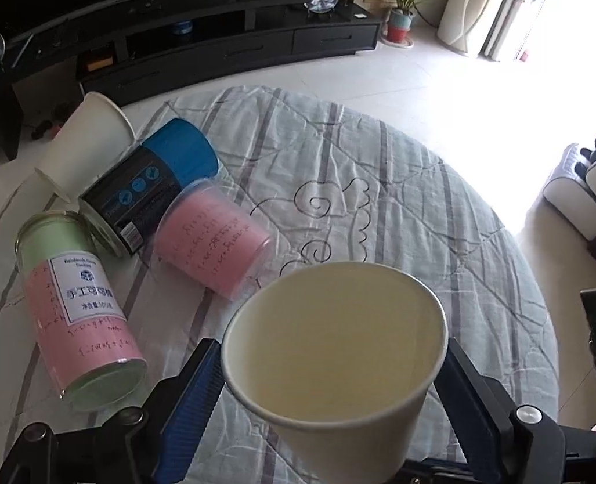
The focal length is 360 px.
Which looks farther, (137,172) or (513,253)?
(513,253)

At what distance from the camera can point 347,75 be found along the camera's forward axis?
170.3cm

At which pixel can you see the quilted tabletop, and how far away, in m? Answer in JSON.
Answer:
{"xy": [363, 194], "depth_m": 0.328}

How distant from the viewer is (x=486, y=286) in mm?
284

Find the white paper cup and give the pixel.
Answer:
(334,368)

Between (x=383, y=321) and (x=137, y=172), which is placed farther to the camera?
(x=137, y=172)

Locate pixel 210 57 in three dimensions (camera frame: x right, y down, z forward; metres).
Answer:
(-0.414, -0.844, 1.453)

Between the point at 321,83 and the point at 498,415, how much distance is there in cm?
177.6

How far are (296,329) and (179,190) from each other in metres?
0.185

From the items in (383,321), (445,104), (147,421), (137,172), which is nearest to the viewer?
(147,421)

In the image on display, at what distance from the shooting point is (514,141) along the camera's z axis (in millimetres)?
1591

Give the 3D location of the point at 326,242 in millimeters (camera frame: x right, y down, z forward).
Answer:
(23, 1, 296)

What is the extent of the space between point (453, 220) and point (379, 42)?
2.138 metres

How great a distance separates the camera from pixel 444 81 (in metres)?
1.823

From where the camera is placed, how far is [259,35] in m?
1.480

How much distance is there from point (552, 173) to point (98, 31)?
2.246 metres

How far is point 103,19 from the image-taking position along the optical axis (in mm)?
1173

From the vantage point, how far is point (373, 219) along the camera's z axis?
0.313 meters

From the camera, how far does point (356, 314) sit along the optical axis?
12.5 centimetres
